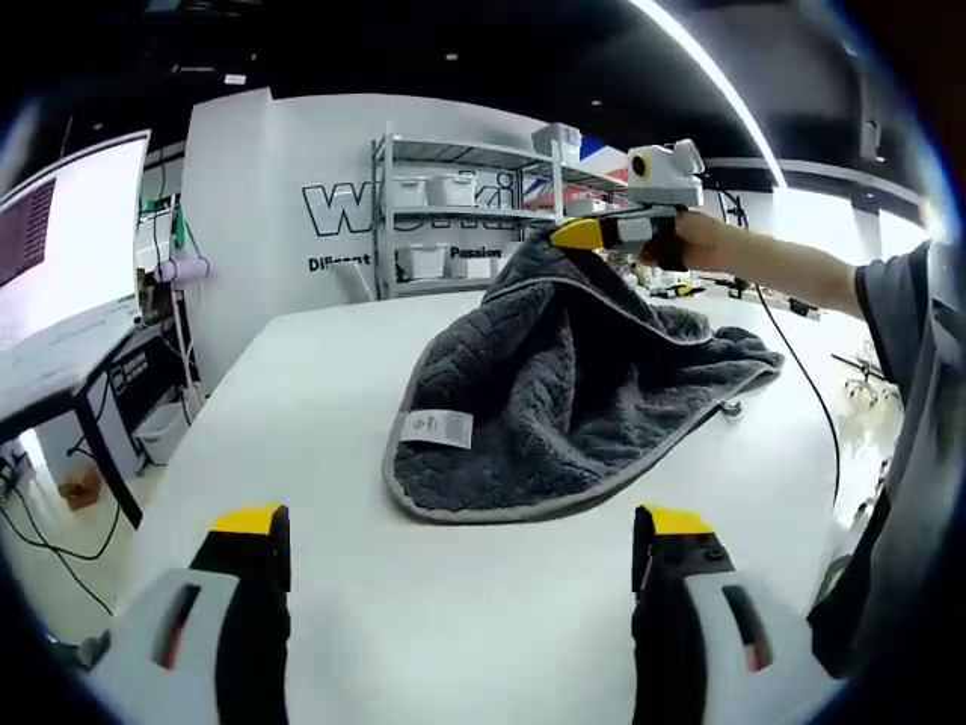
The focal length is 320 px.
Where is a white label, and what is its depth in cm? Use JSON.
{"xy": [439, 429], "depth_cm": 21.2}
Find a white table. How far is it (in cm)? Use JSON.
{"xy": [302, 408], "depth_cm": 30.2}
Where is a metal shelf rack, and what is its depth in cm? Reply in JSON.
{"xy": [453, 212], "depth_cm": 208.4}
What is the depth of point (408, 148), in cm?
201.9
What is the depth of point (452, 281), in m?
2.33
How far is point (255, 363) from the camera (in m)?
0.46
